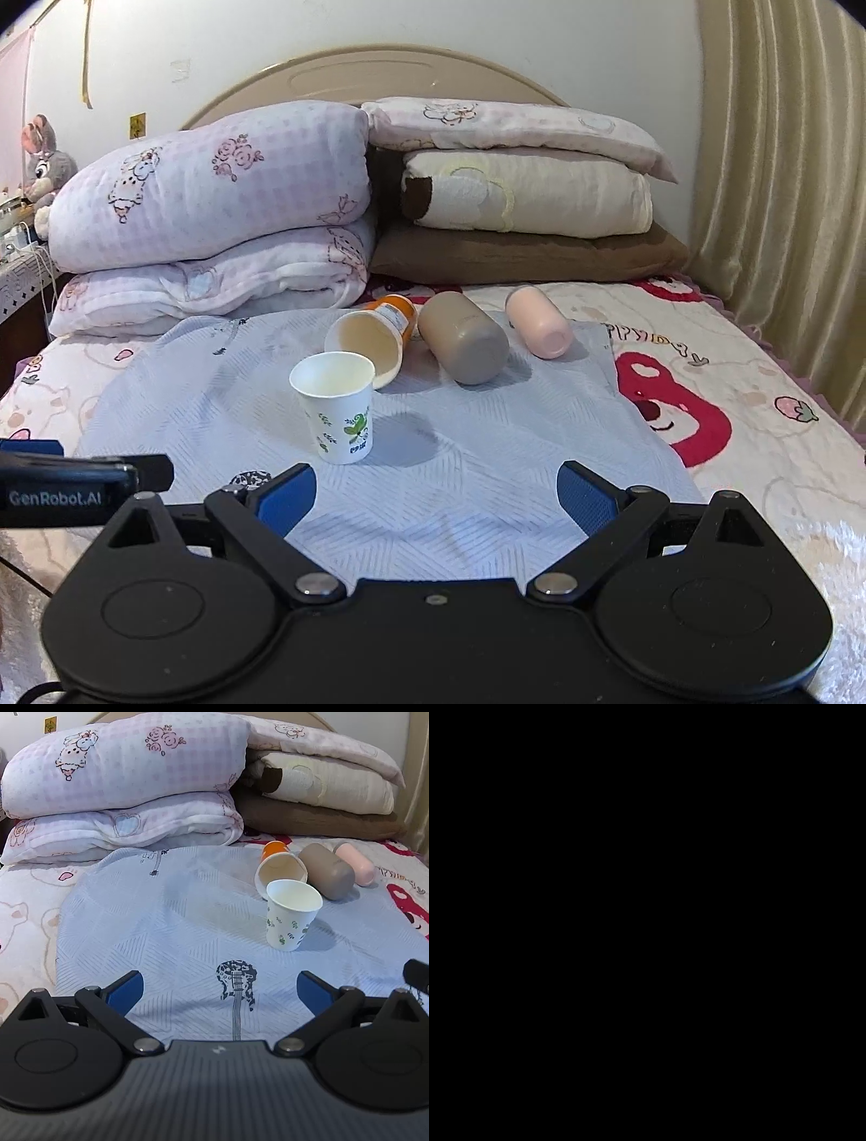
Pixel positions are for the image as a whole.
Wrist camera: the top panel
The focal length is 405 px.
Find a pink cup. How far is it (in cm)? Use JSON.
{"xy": [539, 323], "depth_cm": 46.4}
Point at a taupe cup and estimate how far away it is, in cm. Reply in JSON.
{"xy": [466, 341], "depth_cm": 40.6}
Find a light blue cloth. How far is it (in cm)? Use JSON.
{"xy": [460, 450], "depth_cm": 35.5}
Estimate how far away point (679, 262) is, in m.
0.718
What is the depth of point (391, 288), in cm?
73.6
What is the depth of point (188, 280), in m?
0.574
